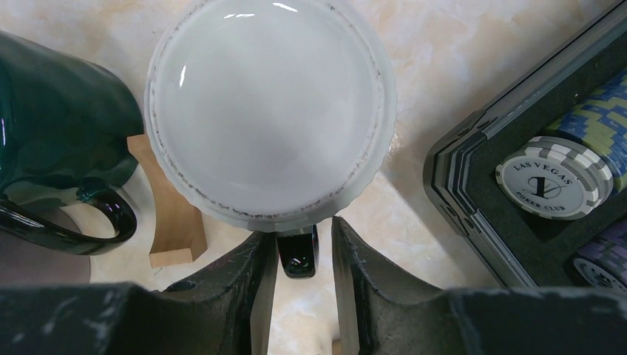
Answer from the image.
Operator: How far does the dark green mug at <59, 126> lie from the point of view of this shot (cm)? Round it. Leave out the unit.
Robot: 14
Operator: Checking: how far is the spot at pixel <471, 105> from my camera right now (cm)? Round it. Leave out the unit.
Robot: 19
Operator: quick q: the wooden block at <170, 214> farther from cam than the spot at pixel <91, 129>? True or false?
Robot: true
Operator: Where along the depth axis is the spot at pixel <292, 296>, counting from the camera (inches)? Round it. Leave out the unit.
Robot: 8
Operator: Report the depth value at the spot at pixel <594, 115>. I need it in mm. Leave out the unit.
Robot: 127
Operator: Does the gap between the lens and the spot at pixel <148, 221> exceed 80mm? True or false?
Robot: true
